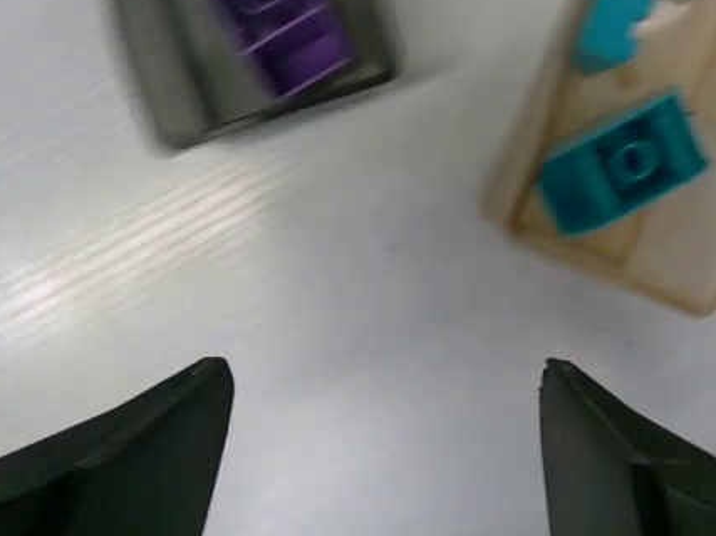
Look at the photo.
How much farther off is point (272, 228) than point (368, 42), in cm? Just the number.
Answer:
4.7
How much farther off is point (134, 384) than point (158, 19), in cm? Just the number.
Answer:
3.7
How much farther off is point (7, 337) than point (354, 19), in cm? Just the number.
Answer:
4.0
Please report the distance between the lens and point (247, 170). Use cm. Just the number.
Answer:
27.0
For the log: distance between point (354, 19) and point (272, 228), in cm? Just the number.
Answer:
8.8
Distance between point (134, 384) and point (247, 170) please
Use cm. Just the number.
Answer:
10.2
